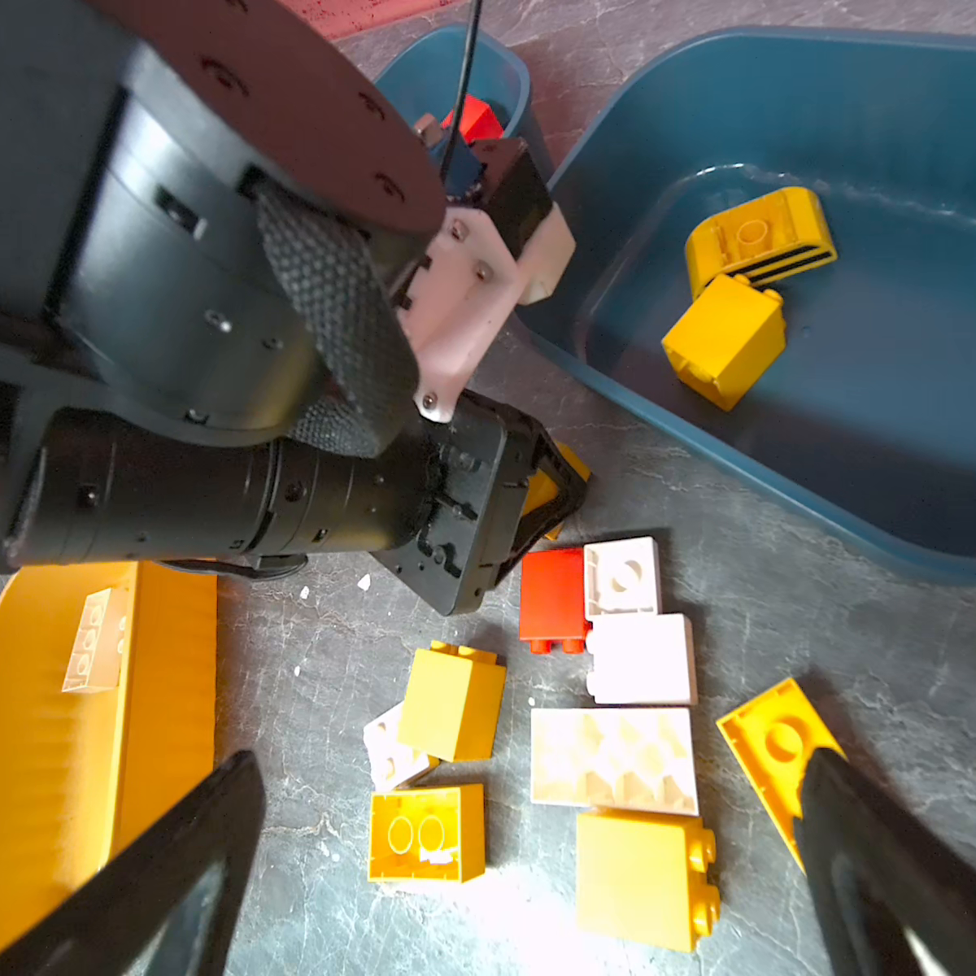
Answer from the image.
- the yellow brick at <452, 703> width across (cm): 4
